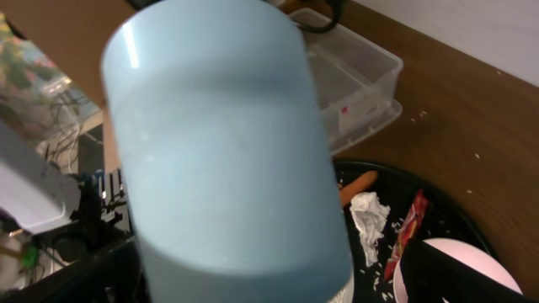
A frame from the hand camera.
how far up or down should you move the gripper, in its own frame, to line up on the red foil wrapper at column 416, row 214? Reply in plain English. Move the gripper 0.169 metres down.
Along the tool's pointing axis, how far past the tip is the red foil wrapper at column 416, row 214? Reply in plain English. Still 0.241 metres.
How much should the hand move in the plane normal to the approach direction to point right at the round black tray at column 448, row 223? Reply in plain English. It's 0.246 metres right and 0.173 metres down.
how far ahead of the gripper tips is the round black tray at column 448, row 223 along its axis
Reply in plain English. Estimated 0.225 metres.
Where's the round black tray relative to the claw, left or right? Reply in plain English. Should be right.
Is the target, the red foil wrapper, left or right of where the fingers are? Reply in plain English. Right, judging by the image.
